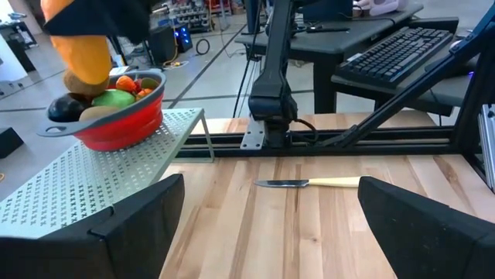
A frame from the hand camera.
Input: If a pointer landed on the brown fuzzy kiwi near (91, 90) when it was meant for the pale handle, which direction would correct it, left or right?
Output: right
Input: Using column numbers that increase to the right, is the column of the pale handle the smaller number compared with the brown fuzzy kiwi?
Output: no
